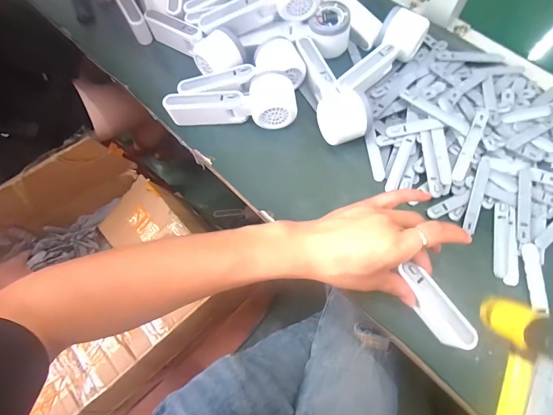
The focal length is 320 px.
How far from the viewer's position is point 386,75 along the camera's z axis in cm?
44.9

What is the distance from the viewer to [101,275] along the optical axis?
0.897 feet

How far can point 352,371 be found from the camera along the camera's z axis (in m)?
0.416

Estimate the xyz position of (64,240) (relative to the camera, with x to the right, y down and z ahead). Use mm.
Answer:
(-440, 69, 670)

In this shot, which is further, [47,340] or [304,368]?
[304,368]

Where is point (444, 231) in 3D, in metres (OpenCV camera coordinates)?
(0.149, 0.021, 0.273)

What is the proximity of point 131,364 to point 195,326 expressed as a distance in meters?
0.121

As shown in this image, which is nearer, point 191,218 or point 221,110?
point 221,110

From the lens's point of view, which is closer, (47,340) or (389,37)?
(47,340)

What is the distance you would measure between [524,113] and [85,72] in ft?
2.864

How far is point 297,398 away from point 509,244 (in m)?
0.348

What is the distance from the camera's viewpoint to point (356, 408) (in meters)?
0.394

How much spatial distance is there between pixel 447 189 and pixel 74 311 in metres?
0.409

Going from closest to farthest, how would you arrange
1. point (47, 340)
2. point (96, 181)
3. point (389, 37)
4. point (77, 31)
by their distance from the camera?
point (47, 340) < point (389, 37) < point (77, 31) < point (96, 181)

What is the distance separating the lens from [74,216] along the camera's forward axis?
2.333ft

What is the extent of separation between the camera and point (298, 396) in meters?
0.448

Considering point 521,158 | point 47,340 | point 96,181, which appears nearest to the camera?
point 47,340

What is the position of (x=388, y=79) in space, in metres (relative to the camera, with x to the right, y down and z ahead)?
(0.160, -0.182, 0.444)

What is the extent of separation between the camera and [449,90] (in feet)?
1.370

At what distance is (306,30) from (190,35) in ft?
0.539

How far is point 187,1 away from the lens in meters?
0.476

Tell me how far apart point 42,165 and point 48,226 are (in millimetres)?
201

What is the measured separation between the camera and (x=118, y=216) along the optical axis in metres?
0.688
